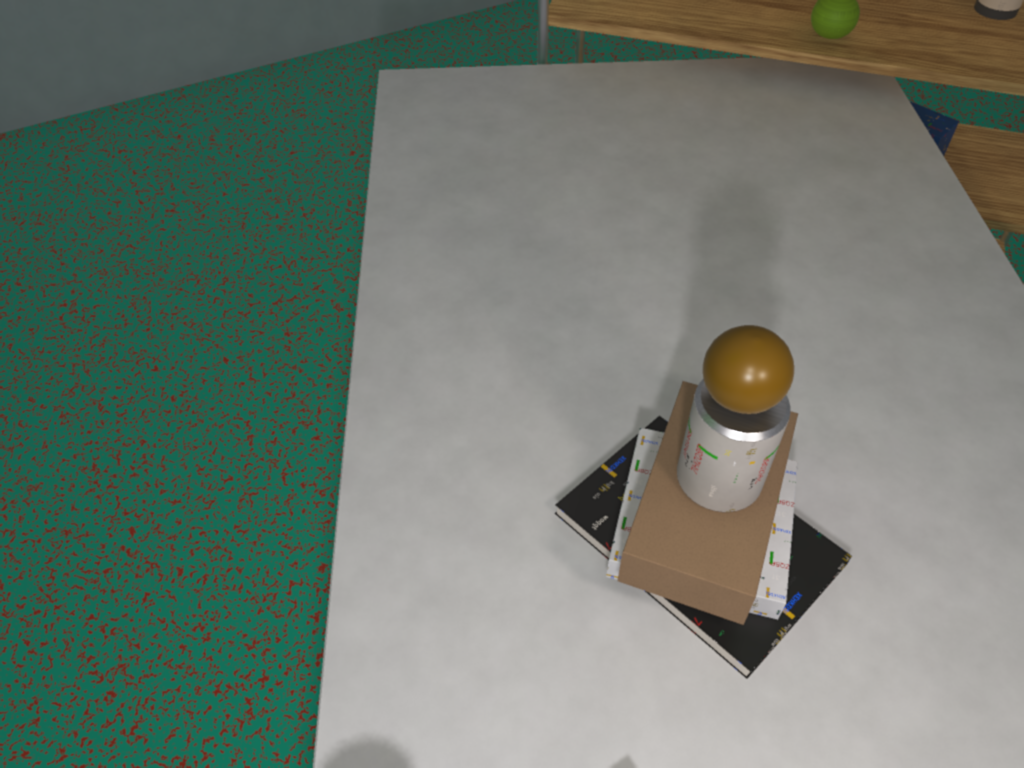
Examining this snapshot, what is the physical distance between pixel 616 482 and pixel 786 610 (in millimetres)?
196

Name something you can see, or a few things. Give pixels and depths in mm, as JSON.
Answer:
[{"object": "can", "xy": [728, 452], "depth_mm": 668}]

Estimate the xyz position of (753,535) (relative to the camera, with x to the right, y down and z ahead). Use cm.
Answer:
(20.2, 12.6, 72.0)

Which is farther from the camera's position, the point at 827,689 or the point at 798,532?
the point at 798,532

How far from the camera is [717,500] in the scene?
718 mm

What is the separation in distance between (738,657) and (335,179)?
73.47 inches

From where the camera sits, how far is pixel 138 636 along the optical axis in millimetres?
1479

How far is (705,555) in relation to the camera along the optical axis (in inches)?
27.90

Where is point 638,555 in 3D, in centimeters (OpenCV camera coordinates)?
(10.4, 14.1, 70.9)

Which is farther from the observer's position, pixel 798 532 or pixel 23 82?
pixel 23 82

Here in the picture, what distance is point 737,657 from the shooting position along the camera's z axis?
740mm

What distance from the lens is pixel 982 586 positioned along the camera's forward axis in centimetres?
79.9

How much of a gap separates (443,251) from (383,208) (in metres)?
0.122

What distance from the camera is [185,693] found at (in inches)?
55.72

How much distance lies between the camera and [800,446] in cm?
90.3

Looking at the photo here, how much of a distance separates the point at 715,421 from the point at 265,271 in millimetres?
1624

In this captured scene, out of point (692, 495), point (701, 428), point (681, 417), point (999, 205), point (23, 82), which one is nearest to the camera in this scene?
point (701, 428)

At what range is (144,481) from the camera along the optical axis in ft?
5.525
